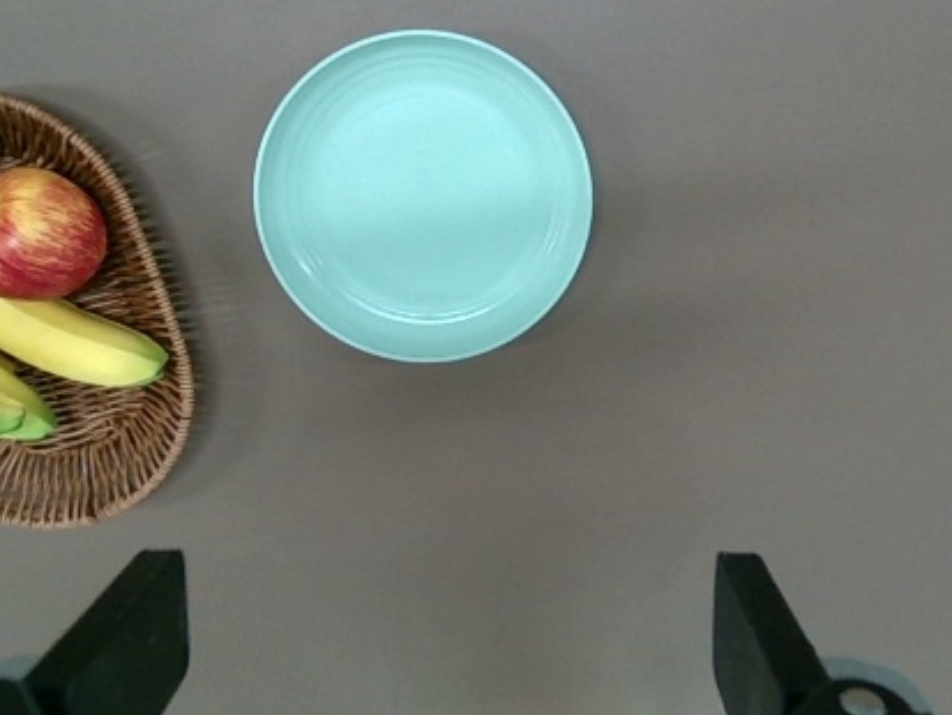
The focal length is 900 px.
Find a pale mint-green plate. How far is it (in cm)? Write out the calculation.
Position in the image: (422, 199)
Endpoints: (254, 196), (591, 196)
Size in pixels = 591 - 254 = 337 px
Real size: about 19.6 cm
Distance = focal length * real size / size in pixels = 900 * 19.6 / 337 = 52.3 cm
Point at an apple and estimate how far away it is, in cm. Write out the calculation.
Position in the image: (28, 241)
Endpoints: (27, 167), (27, 298)
Size in pixels = 298 - 167 = 131 px
Real size: about 7.2 cm
Distance = focal length * real size / size in pixels = 900 * 7.2 / 131 = 49.5 cm
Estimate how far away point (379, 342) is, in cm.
54.7
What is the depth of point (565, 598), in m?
0.61
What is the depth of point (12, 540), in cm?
60.0
